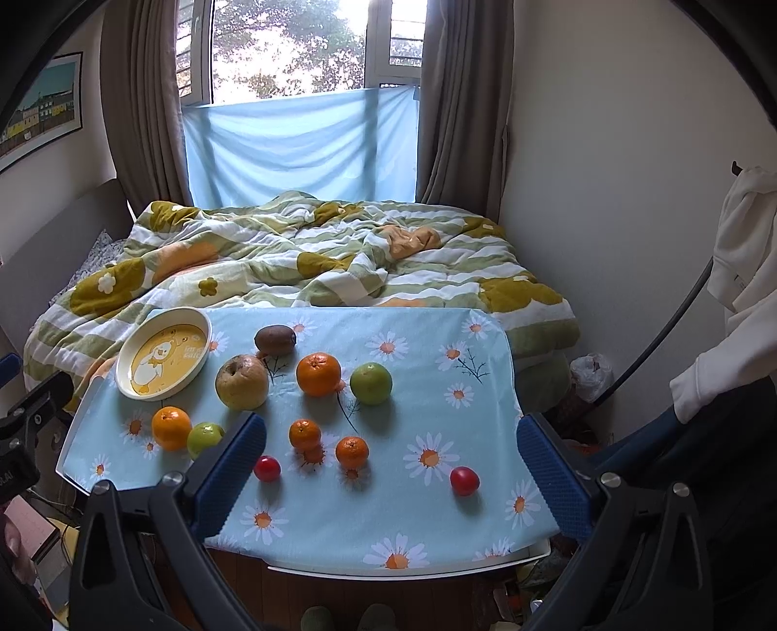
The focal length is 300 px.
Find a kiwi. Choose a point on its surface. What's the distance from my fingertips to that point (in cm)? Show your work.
Where the fingertips would meet: pixel (392, 413), depth ≈ 12.9 cm
Kiwi: pixel (276, 339), depth ≈ 40.7 cm
Forward = object depth - fingertip depth = 40.7 - 12.9 = 27.8 cm
Right of the fingertips ≈ -16.4 cm
Down from the fingertips ≈ -2.5 cm
Distance = √(forward² + right² + down²) = √(27.8² + (-16.4)² + (-2.5)²) = 32.4 cm
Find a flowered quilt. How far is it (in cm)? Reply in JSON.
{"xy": [301, 253], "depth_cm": 88.3}
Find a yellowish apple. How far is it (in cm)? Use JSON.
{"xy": [242, 382], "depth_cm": 31.6}
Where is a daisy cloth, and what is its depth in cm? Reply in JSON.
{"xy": [413, 413], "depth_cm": 36.7}
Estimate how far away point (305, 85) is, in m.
1.11
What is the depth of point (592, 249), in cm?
77.6
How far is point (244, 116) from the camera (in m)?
1.14
